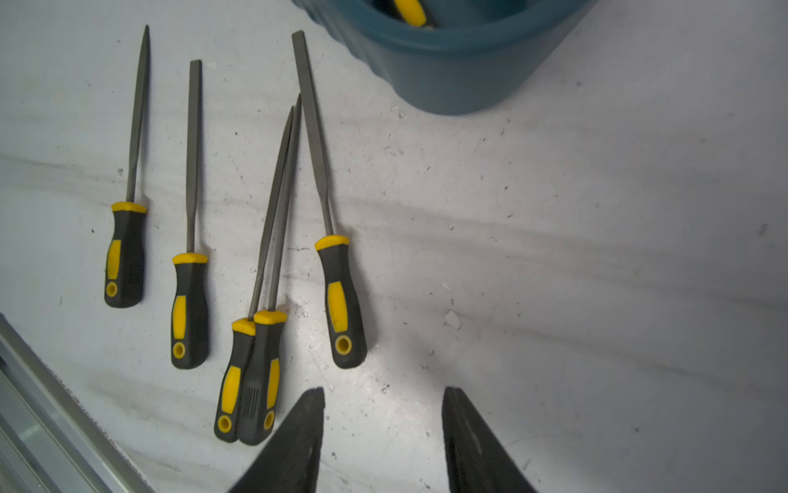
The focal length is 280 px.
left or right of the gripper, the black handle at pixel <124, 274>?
left
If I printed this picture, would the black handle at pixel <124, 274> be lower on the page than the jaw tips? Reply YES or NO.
NO
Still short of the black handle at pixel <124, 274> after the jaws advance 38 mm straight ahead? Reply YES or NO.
YES
